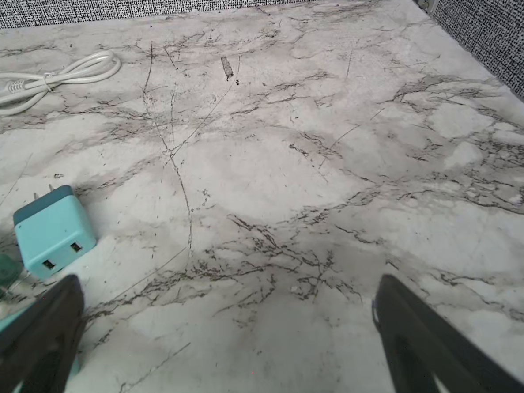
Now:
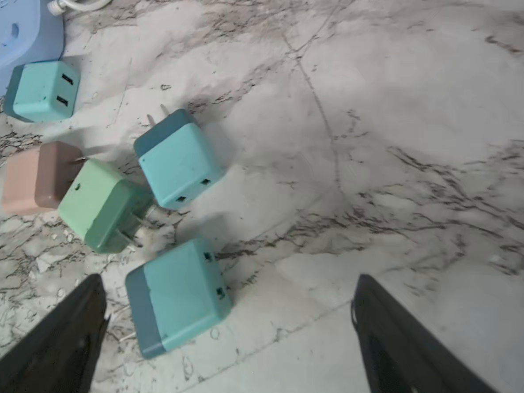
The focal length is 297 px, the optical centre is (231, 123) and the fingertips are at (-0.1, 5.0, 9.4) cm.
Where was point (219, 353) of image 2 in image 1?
out of view
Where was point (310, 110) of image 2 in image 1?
[175, 191]
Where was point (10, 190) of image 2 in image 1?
out of view
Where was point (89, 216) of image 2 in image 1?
out of view
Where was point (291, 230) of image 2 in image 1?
[148, 287]
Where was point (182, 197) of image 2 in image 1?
[50, 263]
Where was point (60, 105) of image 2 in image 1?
out of view
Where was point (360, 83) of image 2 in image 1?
[212, 172]
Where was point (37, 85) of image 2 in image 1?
out of view
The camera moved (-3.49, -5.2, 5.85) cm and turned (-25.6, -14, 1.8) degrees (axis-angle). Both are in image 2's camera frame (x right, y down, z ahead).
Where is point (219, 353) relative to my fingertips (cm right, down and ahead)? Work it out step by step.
Same point in image 1: out of view, so can't triangulate
Depth ~ 16.1 cm
Right of the camera ~ -0.6 cm
Down from the camera ~ 11.7 cm
From the fingertips = (right, down, depth) - fingertips = (-0.6, 11.7, 16.1) - (-0.1, 5.0, 9.4) = (-0.5, 6.7, 6.7) cm
Would the fingertips close on that exact spot? no
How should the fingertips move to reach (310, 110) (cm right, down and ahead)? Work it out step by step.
Same point in image 1: (175, 191)
Lens distortion: small
With the camera's turn undone = (175, 191) rotated by (25.6, 14, -1.8) degrees = (249, 56)
Disparity in x = 249 - 310 = -61 px
Pixels from centre = 249 - 231 = 18 px
Depth = (focal length * move right - pixels from centre * move ahead) / disparity = (297 * (-3.49) - 18 * 5.85) / (-61) = (-1036.53 - 105.3) / (-61) = -1141.83 / (-61) = 18.7 cm
Right of the camera = (x - centre x) * depth / focal length = (310 - 231) * 18.7 / 297 = 5.0 cm
Down from the camera = (y - centre y) * depth / focal length = (110 - 123) * 18.7 / 297 = -0.8 cm
From the fingertips = (right, down, depth) - fingertips = (5.0, -0.8, 18.7) - (-0.1, 5.0, 9.4) = (5.1, -5.8, 9.3) cm
Would the fingertips close on that exact spot? no
